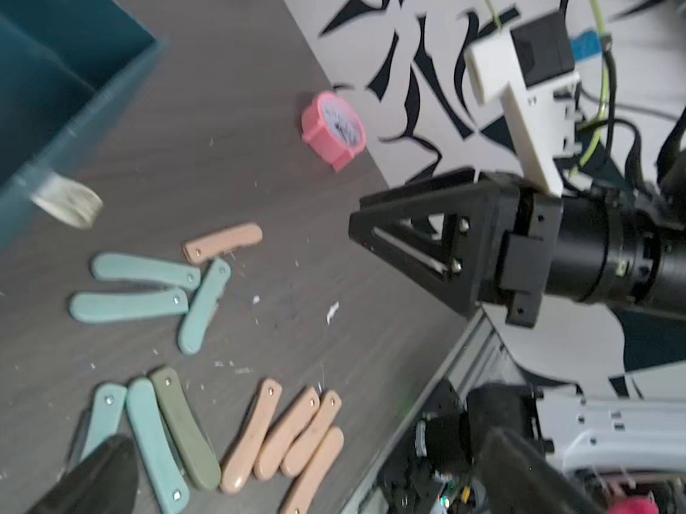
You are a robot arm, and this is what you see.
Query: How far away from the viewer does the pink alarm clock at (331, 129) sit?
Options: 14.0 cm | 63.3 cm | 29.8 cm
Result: 63.3 cm
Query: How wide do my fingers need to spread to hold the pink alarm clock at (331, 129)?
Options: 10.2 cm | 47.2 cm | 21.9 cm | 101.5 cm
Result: 10.2 cm
